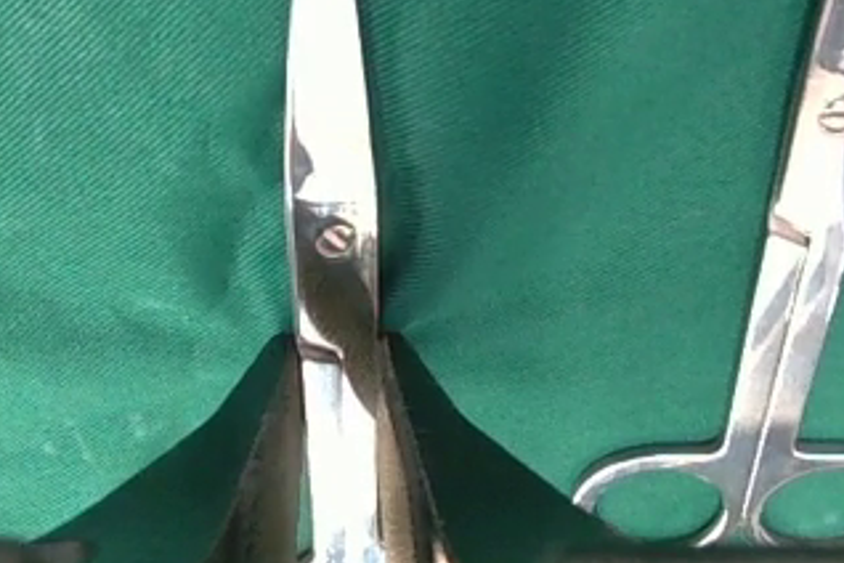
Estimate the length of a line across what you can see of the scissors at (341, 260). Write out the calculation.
Physical size ~ 1.1 cm
Edge pixels: (291, 261), (376, 260)
Size in pixels = sqrt((376 - 291)**2 + (261 - 260)**2) = 85 px
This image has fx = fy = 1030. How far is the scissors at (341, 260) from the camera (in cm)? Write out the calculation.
Distance = focal length * physical size / size in pixels = 1030 * 1.1 / 85 = 13.3 cm
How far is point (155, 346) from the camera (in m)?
0.149
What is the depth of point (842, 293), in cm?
13.5
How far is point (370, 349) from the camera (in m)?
0.143
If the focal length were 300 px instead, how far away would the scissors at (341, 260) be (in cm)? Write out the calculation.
Distance = focal length * physical size / size in pixels = 300 * 1.1 / 85 = 3.9 cm
